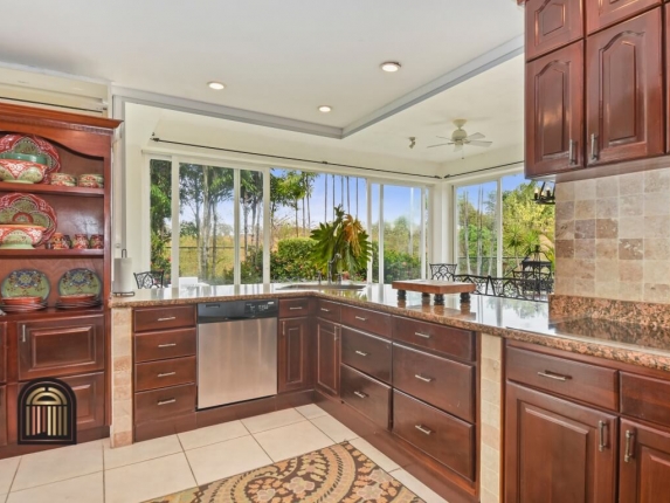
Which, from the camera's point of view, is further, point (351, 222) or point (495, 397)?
point (351, 222)

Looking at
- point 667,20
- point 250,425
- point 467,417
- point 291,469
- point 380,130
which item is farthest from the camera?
point 380,130

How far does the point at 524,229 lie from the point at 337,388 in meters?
4.72

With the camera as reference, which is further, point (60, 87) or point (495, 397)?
point (60, 87)

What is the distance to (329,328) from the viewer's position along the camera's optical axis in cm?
310

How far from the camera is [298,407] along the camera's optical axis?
3.28m

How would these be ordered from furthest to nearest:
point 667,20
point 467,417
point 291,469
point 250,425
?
point 250,425
point 291,469
point 467,417
point 667,20

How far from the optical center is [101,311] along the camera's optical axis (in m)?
2.79

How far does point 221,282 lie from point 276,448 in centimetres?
319

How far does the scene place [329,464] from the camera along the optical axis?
2.40 meters

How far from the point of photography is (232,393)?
3.02m

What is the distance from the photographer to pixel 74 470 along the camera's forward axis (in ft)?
7.78

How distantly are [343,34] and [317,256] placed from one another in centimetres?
182

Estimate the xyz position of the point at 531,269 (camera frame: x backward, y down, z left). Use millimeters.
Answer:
(-6116, 277, -2992)

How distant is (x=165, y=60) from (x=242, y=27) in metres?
0.83

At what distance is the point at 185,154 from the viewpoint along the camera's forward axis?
513cm

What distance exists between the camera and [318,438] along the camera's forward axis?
2.75m

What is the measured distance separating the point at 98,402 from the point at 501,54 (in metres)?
3.72

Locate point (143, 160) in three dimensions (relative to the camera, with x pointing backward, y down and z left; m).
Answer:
(-5.07, -1.13, 2.38)

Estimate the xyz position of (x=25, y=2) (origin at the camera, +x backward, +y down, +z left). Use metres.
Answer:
(-2.38, -1.44, 1.80)

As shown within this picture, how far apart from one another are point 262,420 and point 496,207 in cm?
524

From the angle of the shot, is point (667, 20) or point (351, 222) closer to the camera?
point (667, 20)

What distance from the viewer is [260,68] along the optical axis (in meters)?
3.27
